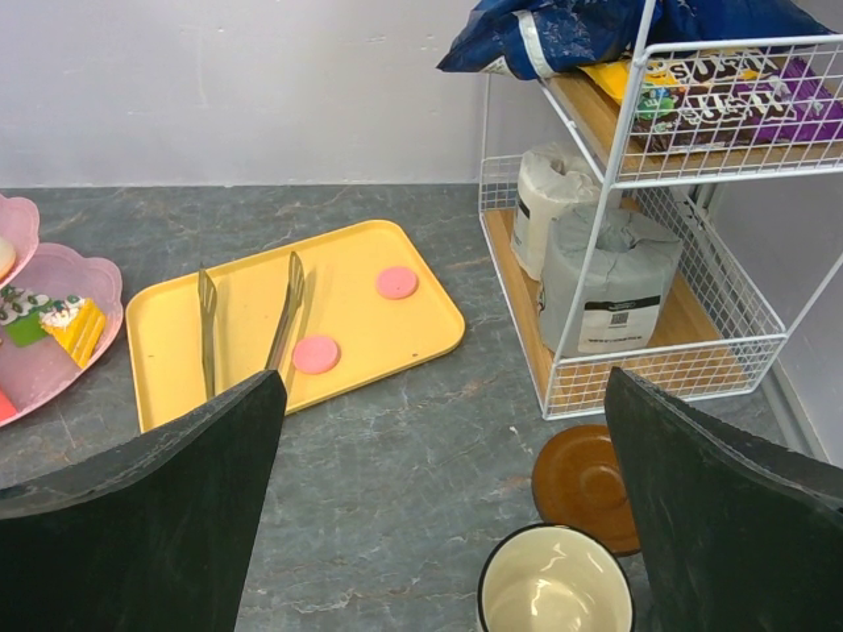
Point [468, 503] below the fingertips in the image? Yes.
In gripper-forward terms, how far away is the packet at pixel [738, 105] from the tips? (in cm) ~21.9 cm.
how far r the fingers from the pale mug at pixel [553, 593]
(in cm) ~30.7 cm.
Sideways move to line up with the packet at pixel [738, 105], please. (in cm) Right by 17.0 cm.
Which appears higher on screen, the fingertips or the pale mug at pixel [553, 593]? The fingertips.
